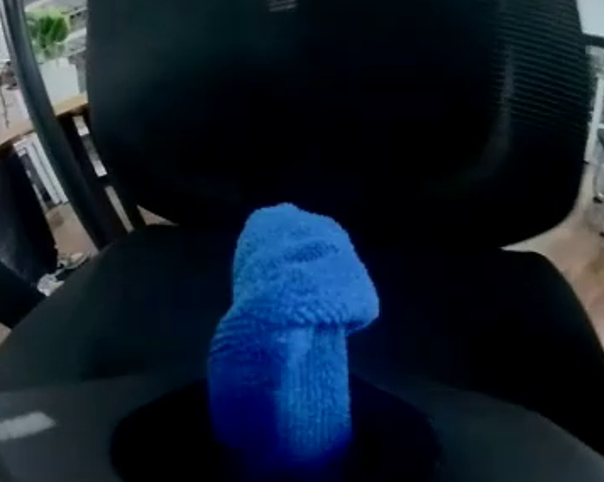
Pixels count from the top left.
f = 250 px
**Give me the range from the camera to the spot at pixel (109,75). (Unit: cm)**
17.2 cm

**Give me the range from the camera to the blue cloth at (293,334). (Unit: cm)**
6.7 cm

**Give me the range from the camera to the spot at pixel (124,279). (Unit: cm)**
19.2 cm

**Give me the range from the camera to the spot at pixel (200,56). (Unit: cm)**
15.8 cm

